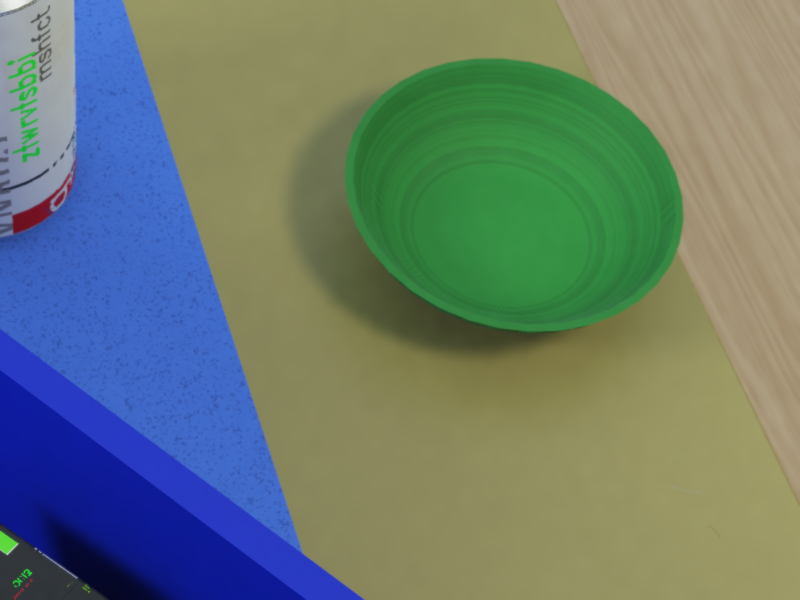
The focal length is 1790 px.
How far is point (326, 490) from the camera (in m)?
0.601
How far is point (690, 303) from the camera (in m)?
0.666
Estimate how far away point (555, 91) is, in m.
0.681
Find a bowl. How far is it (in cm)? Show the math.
Location: (513, 195)
Edge pixels: (354, 131), (671, 261)
Size in the image = sqrt((671 - 354)**2 + (261 - 131)**2) = 343 px
Actual size ~ 12.3 cm
Distance = focal length * actual size / size in the image = 1790 * 12.3 / 343 = 64.2 cm
